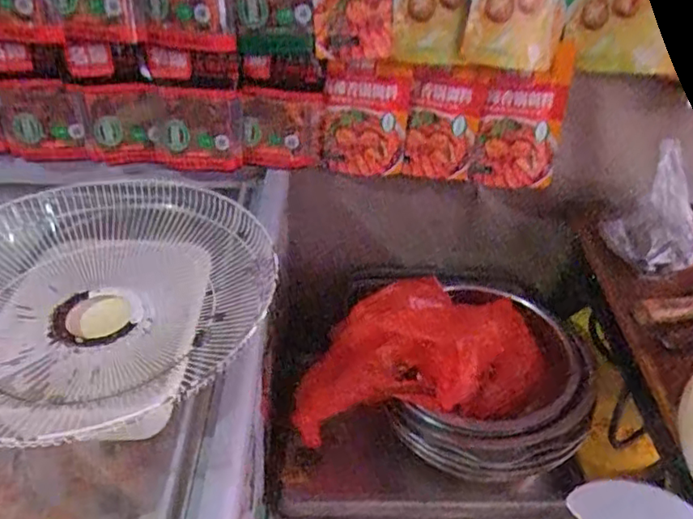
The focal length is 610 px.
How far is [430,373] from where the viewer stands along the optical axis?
1.002m

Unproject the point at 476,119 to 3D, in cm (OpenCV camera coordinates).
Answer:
(22.6, -24.4, 106.6)

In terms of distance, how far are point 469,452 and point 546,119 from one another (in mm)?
586

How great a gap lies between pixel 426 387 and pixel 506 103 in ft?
1.641

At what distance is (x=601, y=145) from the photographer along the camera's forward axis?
3.484 ft

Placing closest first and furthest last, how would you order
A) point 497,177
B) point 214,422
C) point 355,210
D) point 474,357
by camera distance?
point 214,422 → point 474,357 → point 497,177 → point 355,210

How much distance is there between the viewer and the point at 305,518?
108.1 cm

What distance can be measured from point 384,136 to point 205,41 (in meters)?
0.335

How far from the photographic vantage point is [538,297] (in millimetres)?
1308

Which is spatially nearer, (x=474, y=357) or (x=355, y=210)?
(x=474, y=357)

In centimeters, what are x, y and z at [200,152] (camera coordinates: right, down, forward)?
(-26.8, -19.7, 113.8)

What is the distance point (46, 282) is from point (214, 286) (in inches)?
8.99

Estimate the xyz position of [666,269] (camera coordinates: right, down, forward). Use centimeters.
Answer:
(53.8, 1.7, 101.8)

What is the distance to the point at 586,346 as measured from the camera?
1309 mm

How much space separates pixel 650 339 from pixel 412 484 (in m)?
0.460

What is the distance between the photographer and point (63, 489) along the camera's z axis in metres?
0.820

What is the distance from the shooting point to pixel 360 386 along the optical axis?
3.402ft

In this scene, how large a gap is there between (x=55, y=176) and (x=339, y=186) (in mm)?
504

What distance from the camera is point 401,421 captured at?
103.1cm

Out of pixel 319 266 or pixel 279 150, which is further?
pixel 319 266

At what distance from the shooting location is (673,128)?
1.064 meters

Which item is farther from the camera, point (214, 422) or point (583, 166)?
point (583, 166)

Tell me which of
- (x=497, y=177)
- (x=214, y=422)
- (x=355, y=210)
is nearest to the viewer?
(x=214, y=422)
